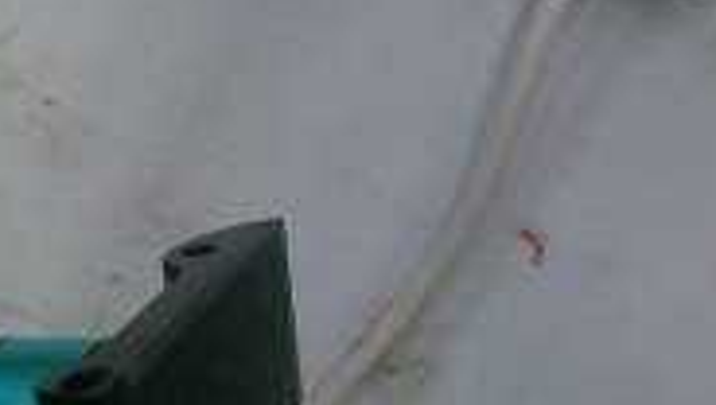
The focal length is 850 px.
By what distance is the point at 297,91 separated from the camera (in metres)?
0.24

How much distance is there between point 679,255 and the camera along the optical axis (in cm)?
23.2

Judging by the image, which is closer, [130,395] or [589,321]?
[130,395]

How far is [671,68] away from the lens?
0.23m

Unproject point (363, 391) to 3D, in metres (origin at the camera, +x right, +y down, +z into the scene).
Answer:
(0.002, 0.056, 0.252)

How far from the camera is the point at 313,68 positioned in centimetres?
24.3

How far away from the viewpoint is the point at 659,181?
0.23 meters

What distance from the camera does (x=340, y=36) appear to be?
0.24m

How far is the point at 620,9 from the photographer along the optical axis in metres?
0.23

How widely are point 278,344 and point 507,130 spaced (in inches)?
5.44

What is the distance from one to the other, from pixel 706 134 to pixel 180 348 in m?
0.19

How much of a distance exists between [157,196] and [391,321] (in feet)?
0.24

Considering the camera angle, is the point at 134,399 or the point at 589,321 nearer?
the point at 134,399

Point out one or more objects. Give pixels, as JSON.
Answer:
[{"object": "white cord", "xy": [488, 184]}]

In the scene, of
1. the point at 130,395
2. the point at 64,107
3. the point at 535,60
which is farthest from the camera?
the point at 64,107

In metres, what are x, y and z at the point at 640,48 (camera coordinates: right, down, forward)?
(0.078, -0.043, 0.228)

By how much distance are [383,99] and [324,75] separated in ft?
0.06

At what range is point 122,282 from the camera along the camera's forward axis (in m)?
0.26
